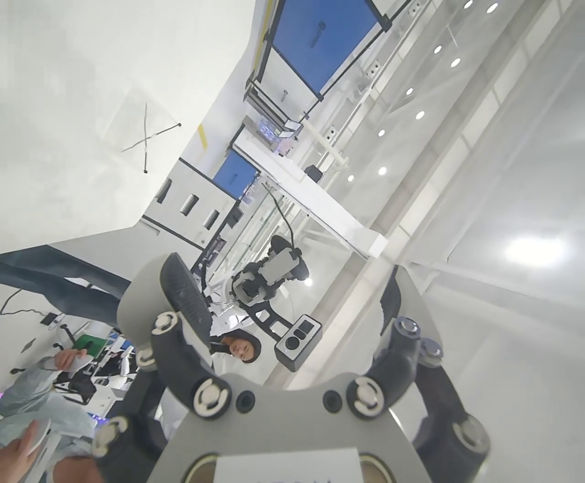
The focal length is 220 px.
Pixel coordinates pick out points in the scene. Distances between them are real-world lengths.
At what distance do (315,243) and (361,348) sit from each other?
2.189 meters

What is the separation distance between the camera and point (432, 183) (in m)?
3.027

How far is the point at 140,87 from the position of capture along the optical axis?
11.17 inches

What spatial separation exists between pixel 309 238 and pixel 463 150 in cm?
287.2

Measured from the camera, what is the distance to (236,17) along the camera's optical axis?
0.390 meters

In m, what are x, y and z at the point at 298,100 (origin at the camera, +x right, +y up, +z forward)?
(0.158, 2.218, 3.007)

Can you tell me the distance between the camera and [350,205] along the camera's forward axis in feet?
13.244

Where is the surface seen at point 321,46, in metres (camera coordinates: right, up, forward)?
(0.332, 2.061, 2.021)

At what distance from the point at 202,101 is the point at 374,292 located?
317.3 centimetres

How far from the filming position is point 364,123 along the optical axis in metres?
4.370

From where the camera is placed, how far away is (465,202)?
283.0 cm

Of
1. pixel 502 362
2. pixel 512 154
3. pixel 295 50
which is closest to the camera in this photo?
pixel 502 362

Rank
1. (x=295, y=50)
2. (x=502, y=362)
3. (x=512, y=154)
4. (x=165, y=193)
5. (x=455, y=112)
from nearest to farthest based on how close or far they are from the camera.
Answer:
(x=165, y=193), (x=502, y=362), (x=295, y=50), (x=512, y=154), (x=455, y=112)

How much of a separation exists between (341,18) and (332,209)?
81.83 inches

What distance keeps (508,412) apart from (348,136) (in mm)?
4795

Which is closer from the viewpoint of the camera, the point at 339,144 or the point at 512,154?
the point at 512,154

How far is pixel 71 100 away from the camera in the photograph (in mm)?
196

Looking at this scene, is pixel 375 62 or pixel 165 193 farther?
pixel 375 62

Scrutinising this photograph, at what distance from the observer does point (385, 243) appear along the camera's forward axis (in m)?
2.949

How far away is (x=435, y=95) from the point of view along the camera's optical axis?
11.688ft

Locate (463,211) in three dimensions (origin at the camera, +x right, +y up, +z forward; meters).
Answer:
(2.358, 0.600, 2.782)

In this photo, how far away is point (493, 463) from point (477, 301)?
137.6cm

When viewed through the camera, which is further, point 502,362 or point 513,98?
point 513,98
